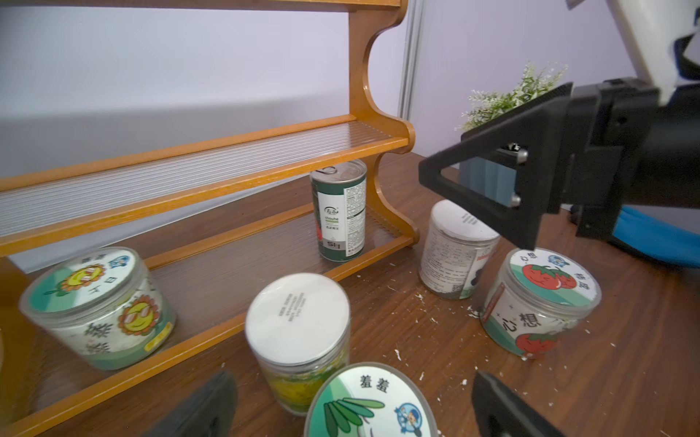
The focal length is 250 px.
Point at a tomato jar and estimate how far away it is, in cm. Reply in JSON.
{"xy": [545, 292], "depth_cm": 23.4}
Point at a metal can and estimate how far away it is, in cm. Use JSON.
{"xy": [339, 182], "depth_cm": 28.8}
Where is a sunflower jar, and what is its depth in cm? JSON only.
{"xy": [96, 301], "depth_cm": 20.7}
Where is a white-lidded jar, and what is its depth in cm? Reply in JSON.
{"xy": [460, 241], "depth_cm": 27.7}
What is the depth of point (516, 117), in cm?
11.6
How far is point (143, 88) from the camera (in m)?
0.39
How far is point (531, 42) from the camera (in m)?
0.48
